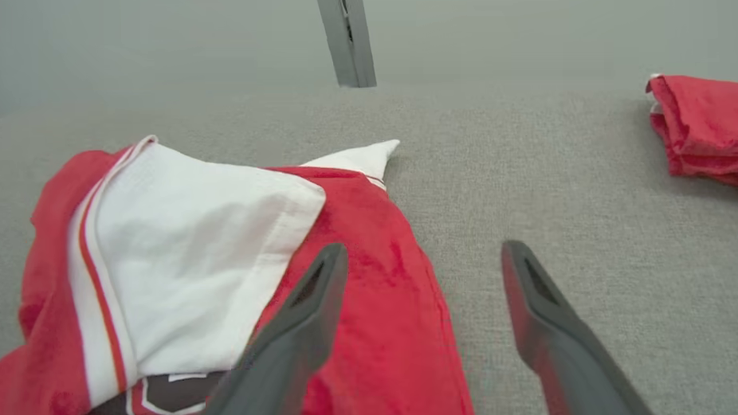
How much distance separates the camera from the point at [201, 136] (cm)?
40.4cm
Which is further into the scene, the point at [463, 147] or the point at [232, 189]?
the point at [463, 147]
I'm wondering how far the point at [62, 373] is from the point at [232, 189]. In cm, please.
10.8cm
